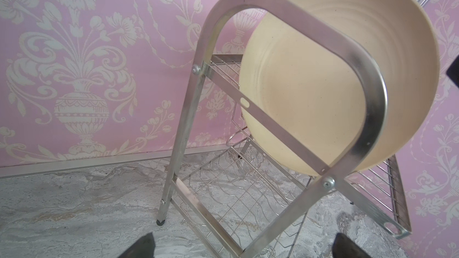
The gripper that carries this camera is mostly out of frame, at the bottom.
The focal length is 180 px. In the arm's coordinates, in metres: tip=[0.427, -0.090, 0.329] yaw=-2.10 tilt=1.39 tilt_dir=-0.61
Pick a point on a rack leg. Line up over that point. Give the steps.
Rack leg: pixel (197, 79)
Going straight down, the gripper lands: below the image
Error right in the image ~ -0.052 m
Error up in the image ~ 0.146 m
Image right, in the arm's axes = (cos(yaw), sin(yaw)) = (cos(-2.10), sin(-2.10)) = (-0.505, -0.863)
Image up, in the arm's axes = (-sin(yaw), cos(yaw)) = (0.863, -0.505)
Move = error right * image right + error up * image up = -0.052 * (-0.505, -0.863) + 0.146 * (0.863, -0.505) = (0.152, -0.029) m
Target = tip + move = (0.427, -0.090) + (0.152, -0.029) = (0.579, -0.119) m
Length of the move = sqrt(0.152**2 + (-0.029)**2) = 0.155 m
Already lined up (within 0.02 m)? 0.155 >= 0.02, so no
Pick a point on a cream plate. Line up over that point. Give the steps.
Cream plate: pixel (297, 80)
Going straight down, the gripper lands: below the image
Error right in the image ~ 0.058 m
Error up in the image ~ 0.173 m
Image right, in the arm's axes = (cos(yaw), sin(yaw)) = (cos(-2.10), sin(-2.10)) = (-0.505, -0.863)
Image up, in the arm's axes = (-sin(yaw), cos(yaw)) = (0.863, -0.505)
Move = error right * image right + error up * image up = 0.058 * (-0.505, -0.863) + 0.173 * (0.863, -0.505) = (0.120, -0.137) m
Target = tip + move = (0.427, -0.090) + (0.120, -0.137) = (0.547, -0.227) m
Length of the move = sqrt(0.120**2 + (-0.137)**2) = 0.182 m
Already lined up (within 0.02 m)? 0.182 >= 0.02, so no
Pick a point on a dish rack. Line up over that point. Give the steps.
Dish rack: pixel (244, 201)
Going straight down, the gripper lands: below the image
Error right in the image ~ 0.146 m
Error up in the image ~ 0.261 m
Image right, in the arm's axes = (cos(yaw), sin(yaw)) = (cos(-2.10), sin(-2.10)) = (-0.505, -0.863)
Image up, in the arm's axes = (-sin(yaw), cos(yaw)) = (0.863, -0.505)
Move = error right * image right + error up * image up = 0.146 * (-0.505, -0.863) + 0.261 * (0.863, -0.505) = (0.152, -0.258) m
Target = tip + move = (0.427, -0.090) + (0.152, -0.258) = (0.579, -0.348) m
Length of the move = sqrt(0.152**2 + (-0.258)**2) = 0.299 m
Already lined up (within 0.02 m)? 0.299 >= 0.02, so no
